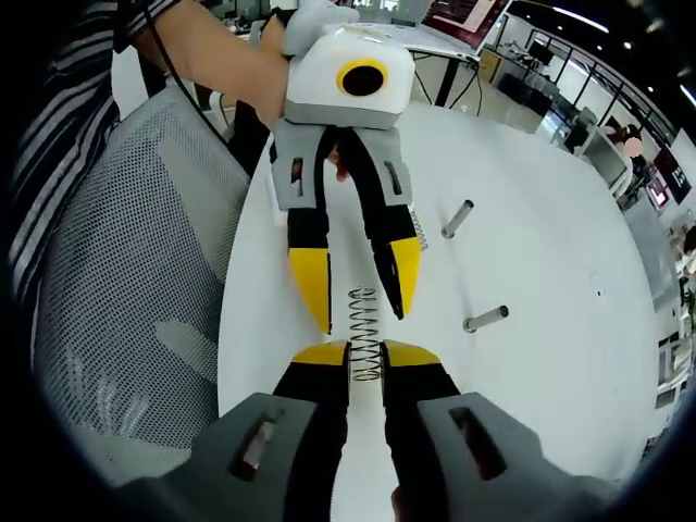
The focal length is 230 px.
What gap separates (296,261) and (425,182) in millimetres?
264

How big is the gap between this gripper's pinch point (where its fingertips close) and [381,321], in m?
0.08

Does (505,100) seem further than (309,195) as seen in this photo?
Yes

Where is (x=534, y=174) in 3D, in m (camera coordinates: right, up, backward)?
(0.429, 0.181, -0.416)

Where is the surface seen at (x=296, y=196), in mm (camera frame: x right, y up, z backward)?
(-33, 29, -121)

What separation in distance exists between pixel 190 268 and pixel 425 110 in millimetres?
572

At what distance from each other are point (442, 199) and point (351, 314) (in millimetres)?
206

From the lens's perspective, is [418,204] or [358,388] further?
[418,204]

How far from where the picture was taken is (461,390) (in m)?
0.17

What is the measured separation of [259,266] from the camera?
0.22m

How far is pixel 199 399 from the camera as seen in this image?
15.2 centimetres

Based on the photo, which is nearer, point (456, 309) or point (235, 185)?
point (456, 309)

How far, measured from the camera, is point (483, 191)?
1.095 ft

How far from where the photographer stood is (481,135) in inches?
18.03

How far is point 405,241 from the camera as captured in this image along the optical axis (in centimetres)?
13.5

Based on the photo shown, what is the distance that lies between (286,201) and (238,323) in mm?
138

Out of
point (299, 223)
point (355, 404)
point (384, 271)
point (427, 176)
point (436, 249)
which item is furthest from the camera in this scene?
point (427, 176)

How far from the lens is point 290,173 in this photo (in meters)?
0.12

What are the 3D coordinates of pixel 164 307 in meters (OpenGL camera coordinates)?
(-0.175, -0.053, -0.150)

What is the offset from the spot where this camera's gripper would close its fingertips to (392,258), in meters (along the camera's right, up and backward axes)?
(0.016, 0.057, -0.006)

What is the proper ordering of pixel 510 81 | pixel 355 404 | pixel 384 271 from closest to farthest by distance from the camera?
pixel 384 271
pixel 355 404
pixel 510 81

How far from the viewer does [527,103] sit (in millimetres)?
2833

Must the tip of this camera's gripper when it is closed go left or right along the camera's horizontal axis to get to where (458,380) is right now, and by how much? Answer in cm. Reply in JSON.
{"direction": "right", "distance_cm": 9.3}

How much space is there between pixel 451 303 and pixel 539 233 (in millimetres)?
249

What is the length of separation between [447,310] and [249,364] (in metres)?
0.20

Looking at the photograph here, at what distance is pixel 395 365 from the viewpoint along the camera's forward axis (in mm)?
85

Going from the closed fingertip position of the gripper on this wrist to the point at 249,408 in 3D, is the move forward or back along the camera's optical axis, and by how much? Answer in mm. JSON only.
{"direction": "back", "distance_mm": 75}
